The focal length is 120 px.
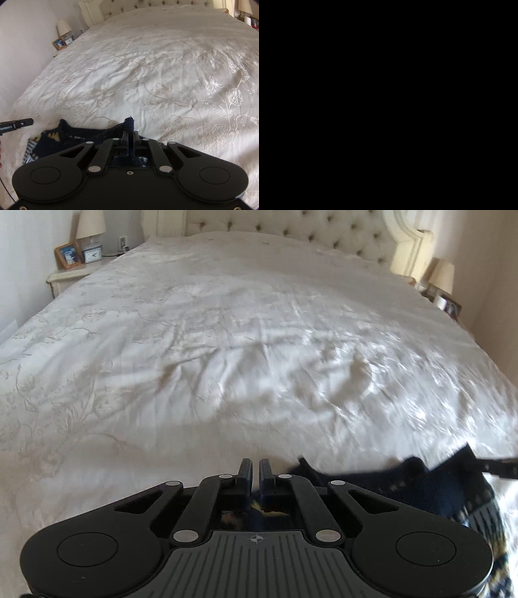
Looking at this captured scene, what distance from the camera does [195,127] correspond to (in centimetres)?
19.3

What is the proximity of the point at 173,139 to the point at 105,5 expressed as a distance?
1475 mm

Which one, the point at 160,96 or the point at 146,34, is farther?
the point at 146,34

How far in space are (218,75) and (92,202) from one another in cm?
35.6

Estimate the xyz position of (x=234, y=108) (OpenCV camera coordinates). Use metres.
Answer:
(0.218, 0.004, 0.185)

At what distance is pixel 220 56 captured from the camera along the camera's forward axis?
1.000 ft

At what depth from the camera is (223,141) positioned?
0.515 feet

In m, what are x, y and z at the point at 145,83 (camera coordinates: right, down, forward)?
(0.037, -0.060, 0.301)

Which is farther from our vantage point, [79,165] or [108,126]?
[108,126]

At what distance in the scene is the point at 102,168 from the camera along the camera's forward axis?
0.056 metres

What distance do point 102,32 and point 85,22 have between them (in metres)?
0.645

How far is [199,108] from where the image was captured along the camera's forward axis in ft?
0.704

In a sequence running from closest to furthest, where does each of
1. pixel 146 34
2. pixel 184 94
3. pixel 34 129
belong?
pixel 184 94 < pixel 34 129 < pixel 146 34

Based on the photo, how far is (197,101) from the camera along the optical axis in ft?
0.737

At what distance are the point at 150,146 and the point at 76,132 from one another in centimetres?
22.2

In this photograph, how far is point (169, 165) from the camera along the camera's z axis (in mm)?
58

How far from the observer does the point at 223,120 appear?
18.1cm

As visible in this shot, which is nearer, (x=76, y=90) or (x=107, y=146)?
(x=107, y=146)

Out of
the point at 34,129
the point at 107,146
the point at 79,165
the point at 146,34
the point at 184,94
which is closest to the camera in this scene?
the point at 79,165

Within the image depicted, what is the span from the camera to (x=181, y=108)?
8.92 inches

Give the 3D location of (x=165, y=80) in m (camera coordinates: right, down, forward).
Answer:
(0.085, -0.066, 0.289)

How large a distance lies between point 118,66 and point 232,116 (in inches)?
14.69

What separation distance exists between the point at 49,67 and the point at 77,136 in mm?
710
